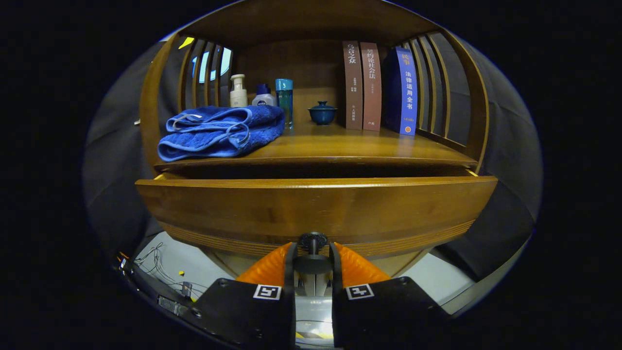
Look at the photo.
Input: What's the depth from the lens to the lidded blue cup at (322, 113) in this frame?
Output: Estimated at 34.0 cm.
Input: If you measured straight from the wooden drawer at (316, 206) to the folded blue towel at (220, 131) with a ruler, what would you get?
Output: 15.0 cm or so.
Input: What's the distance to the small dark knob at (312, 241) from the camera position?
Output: Looks like 13.0 cm.
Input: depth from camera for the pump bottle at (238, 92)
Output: The depth is 29.4 cm.
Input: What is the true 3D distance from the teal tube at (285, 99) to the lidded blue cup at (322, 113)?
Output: They're about 9.4 cm apart.
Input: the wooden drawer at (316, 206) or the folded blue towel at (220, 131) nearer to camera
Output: The wooden drawer is closer to the camera.
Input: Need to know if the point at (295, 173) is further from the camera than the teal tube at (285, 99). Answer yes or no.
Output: No.
